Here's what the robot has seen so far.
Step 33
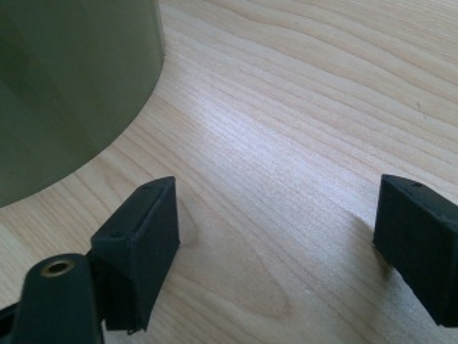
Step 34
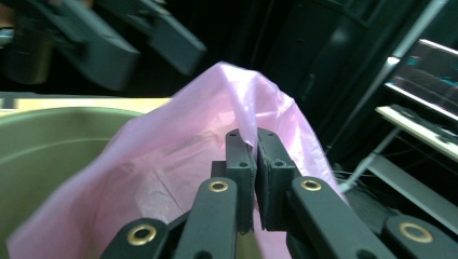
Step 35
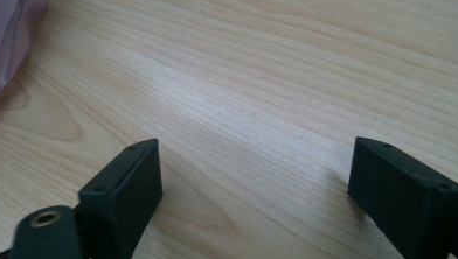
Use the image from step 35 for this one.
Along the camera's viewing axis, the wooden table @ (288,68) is 13.5 centimetres out.
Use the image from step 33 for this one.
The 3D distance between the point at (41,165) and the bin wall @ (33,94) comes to 2.9 centimetres.
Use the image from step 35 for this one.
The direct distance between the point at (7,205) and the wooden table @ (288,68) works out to 14.0 centimetres.
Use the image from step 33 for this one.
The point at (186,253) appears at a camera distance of 10.5 centimetres.
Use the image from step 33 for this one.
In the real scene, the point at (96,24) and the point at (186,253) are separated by 7.7 centimetres, point to point.
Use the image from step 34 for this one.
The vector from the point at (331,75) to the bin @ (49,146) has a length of 195.6 centimetres.
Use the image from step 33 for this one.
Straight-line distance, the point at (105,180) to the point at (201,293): 5.7 centimetres.
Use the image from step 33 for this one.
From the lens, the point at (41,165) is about 11.2 centimetres away.
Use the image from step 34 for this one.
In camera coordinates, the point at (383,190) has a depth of 191.1 centimetres.
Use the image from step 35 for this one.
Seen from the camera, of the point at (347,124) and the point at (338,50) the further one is the point at (338,50).
